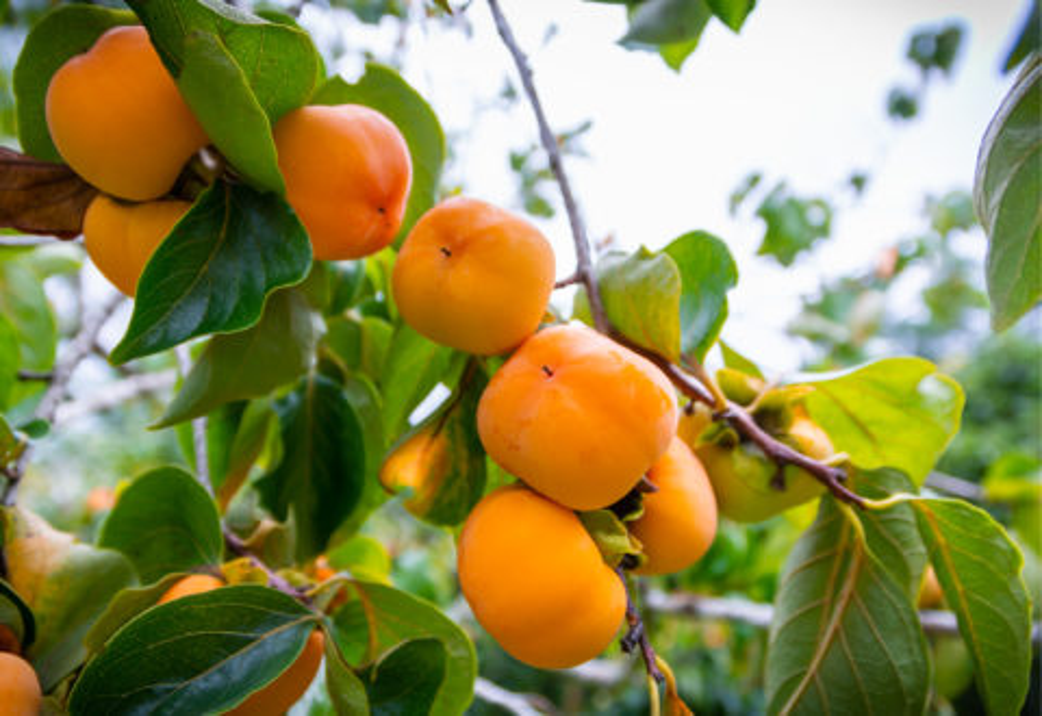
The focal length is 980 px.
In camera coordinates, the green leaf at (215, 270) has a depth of 0.365 meters.
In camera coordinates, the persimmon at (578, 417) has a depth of 0.354 meters.
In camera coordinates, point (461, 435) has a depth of 0.445 meters.
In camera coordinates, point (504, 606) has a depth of 0.352 meters.
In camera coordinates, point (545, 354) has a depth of 0.375 meters.
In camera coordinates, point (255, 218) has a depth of 0.367 meters.
